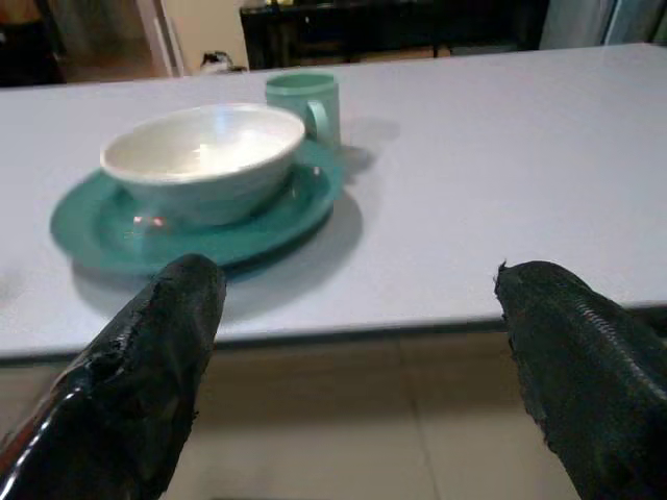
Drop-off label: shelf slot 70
Hey, which is nearer the camera, the spot at pixel (519,219) or the spot at pixel (445,334)? -> The spot at pixel (445,334).
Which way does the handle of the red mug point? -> The mug is not red; it is green, and its handle points toward the camera.
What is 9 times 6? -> 54
How far into the scene is the bowl near (204,157), counting from the camera in m? -> Approximately 0.360 metres.
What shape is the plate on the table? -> Round
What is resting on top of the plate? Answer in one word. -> Bowl
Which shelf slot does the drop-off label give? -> Slot 70
For this image, determine the depth of the spot at pixel (34,282). I need it in m. -> Approximately 0.291 metres.
